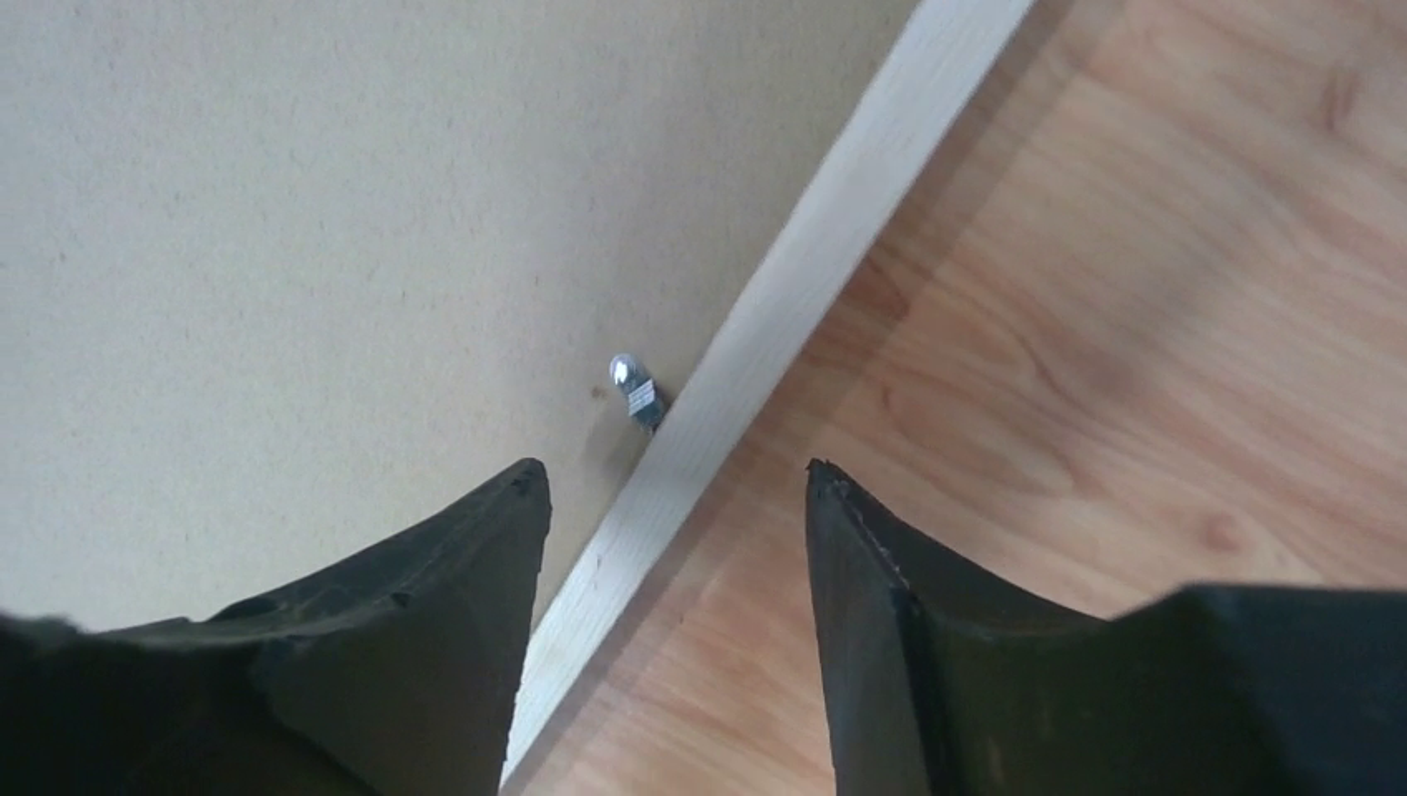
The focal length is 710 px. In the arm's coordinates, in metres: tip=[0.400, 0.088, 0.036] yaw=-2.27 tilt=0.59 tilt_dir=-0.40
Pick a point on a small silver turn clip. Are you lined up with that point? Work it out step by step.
Small silver turn clip: pixel (632, 387)
Spot straight below the gripper: (687, 446)
Gap right in the picture ≈ -0.011 m
Gap up in the picture ≈ 0.015 m
Picture right, in the arm's axes = (cos(yaw), sin(yaw)) = (cos(-2.27), sin(-2.27)) = (-0.644, -0.765)
Picture up, in the arm's axes = (-sin(yaw), cos(yaw)) = (0.765, -0.644)
Move = gap right × picture right + gap up × picture up = -0.011 × (-0.644, -0.765) + 0.015 × (0.765, -0.644) = (0.019, -0.001) m
Target = tip + move = (0.400, 0.088) + (0.019, -0.001) = (0.419, 0.087) m
Length of the move = √(0.019² + (-0.001)²) = 0.019 m
Lined up (within 0.02 m)? 0.019 < 0.02, so yes
